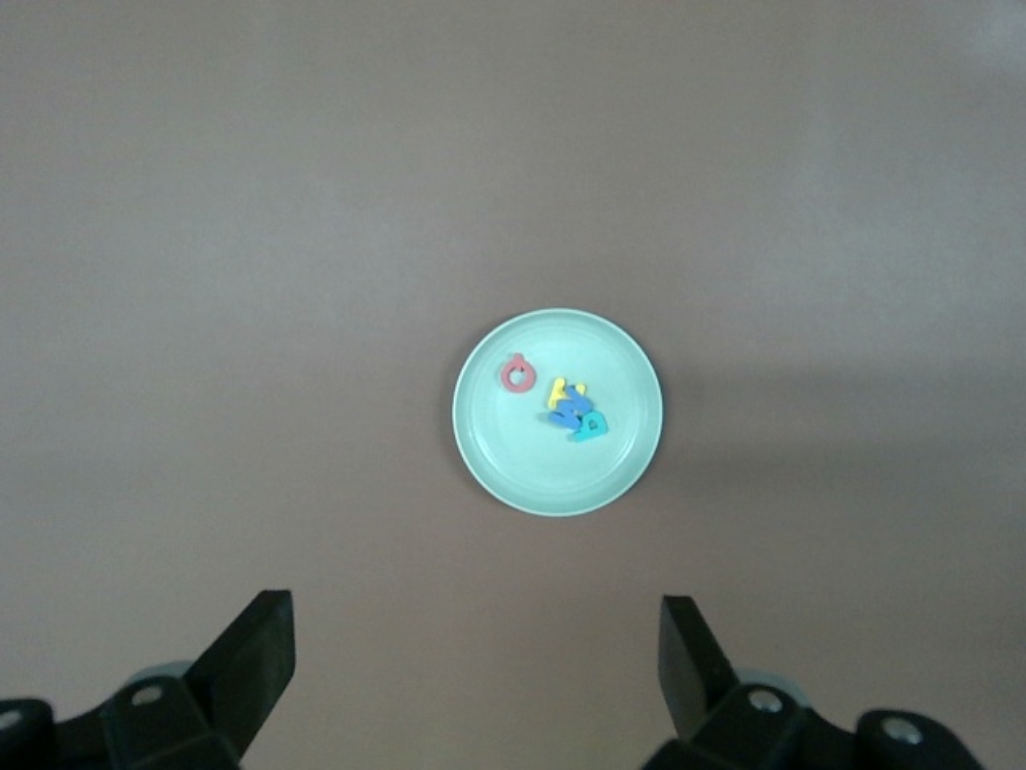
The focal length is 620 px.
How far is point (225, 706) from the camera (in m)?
0.12
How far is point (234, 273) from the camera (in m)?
0.59
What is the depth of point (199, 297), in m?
0.60
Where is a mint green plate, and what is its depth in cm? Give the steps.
Pixel: (525, 457)
Opposite edges: (452, 413), (661, 413)
Span in the image = 661 - 452 = 209 px
Actual span ≈ 19.9 cm
Distance = focal length × actual span / span in the image = 620 × 19.9 / 209 = 59.0 cm
